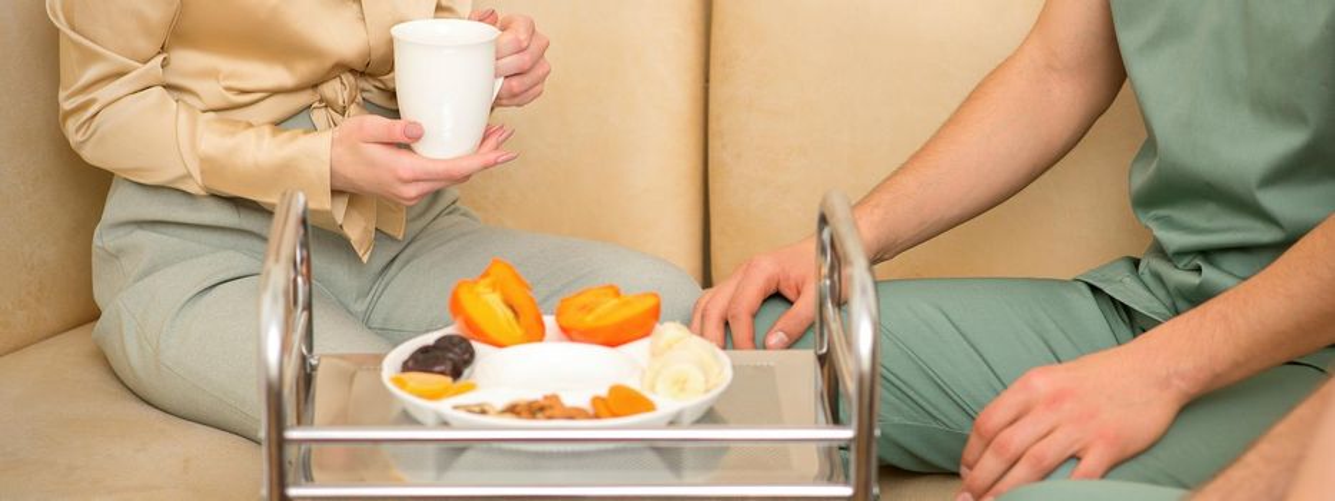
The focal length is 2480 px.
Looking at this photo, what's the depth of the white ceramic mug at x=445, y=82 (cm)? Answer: Around 202.5 centimeters.
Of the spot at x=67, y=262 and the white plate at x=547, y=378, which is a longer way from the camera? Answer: The spot at x=67, y=262.
